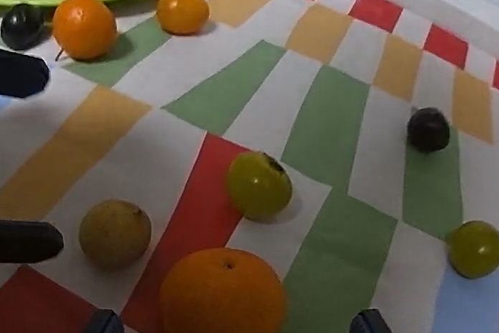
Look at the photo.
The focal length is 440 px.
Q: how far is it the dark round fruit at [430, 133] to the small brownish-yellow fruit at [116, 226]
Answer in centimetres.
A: 19 cm
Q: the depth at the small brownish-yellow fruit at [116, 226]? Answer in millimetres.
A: 149 mm
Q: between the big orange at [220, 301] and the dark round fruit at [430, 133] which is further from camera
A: the dark round fruit
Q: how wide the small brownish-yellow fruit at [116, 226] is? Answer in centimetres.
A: 3 cm
